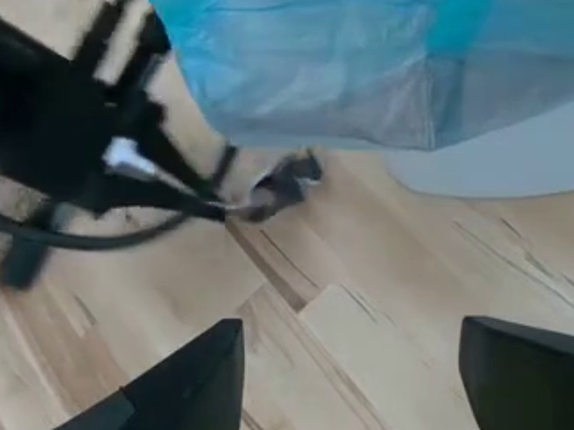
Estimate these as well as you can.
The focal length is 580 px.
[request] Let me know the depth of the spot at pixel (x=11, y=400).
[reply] 0.418 meters
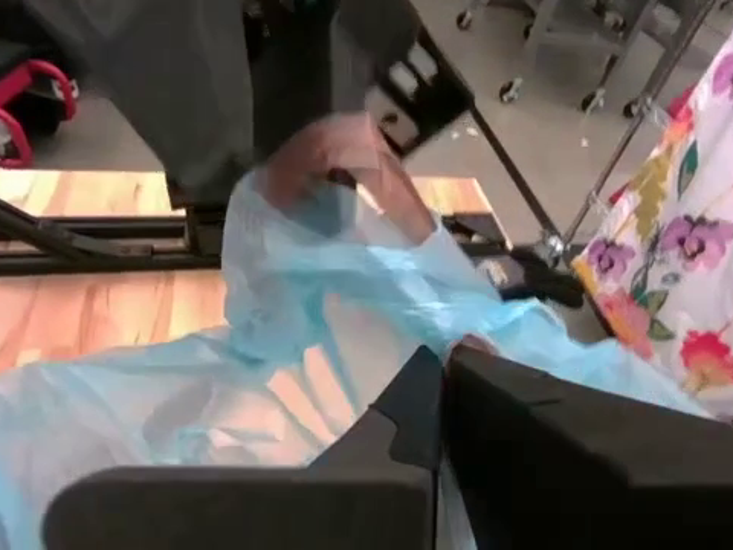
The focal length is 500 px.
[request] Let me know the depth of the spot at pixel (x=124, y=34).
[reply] 0.093 meters
